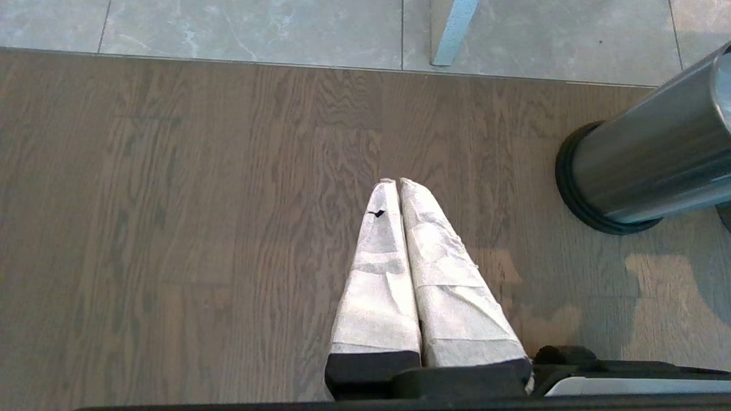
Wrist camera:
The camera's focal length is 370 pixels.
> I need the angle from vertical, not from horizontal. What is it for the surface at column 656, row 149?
2°
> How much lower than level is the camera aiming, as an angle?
76°
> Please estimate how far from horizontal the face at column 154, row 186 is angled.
0°
